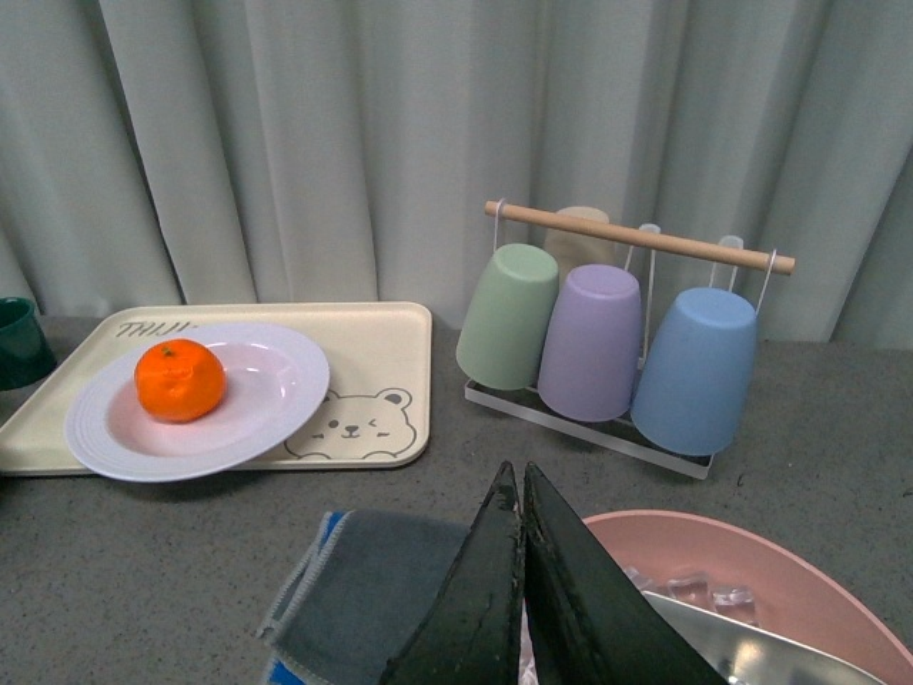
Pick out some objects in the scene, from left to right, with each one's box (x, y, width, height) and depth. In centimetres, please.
1. beige bear tray: [0, 303, 432, 172], 54.1 cm
2. dark green mug: [0, 297, 57, 94], 57.3 cm
3. white plate: [64, 323, 266, 159], 57.2 cm
4. orange fruit: [134, 338, 93, 84], 49.3 cm
5. dark gray cloth: [261, 511, 207, 174], 37.0 cm
6. green plastic cup: [456, 244, 103, 146], 46.3 cm
7. cup drying rack: [464, 198, 331, 282], 49.0 cm
8. purple cup: [538, 264, 104, 158], 42.7 cm
9. pink bowl: [585, 509, 328, 176], 28.5 cm
10. blue cup: [631, 288, 125, 169], 39.6 cm

